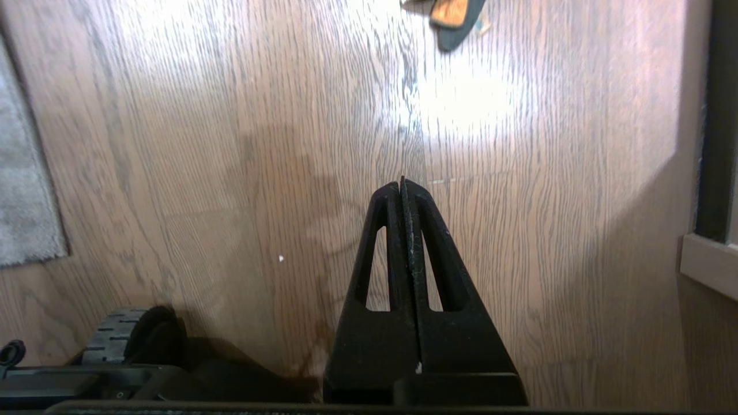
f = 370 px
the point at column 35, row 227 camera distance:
51.0 centimetres
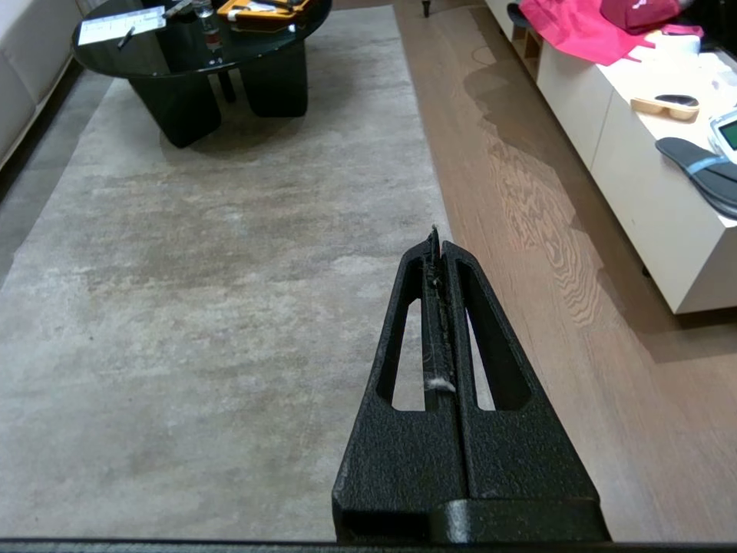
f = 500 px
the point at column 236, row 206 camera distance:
173.8 centimetres
